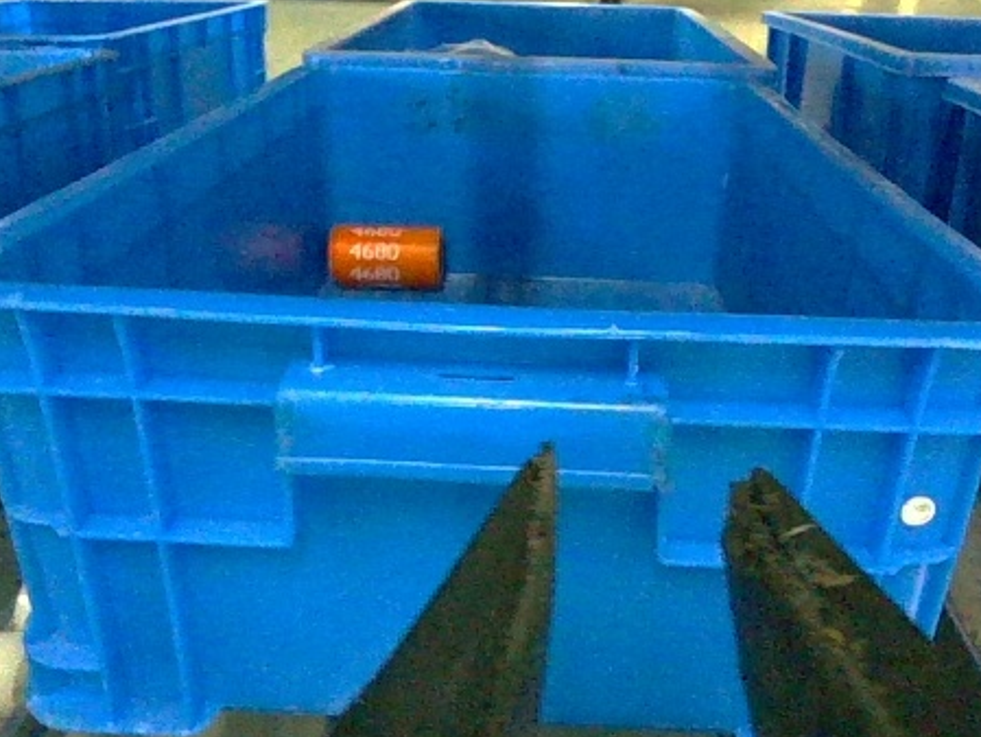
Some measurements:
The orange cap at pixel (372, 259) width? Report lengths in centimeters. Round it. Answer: Around 4 cm
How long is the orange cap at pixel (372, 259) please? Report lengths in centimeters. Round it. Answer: Around 8 cm
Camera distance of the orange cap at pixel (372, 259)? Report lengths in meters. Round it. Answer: Around 0.59 m
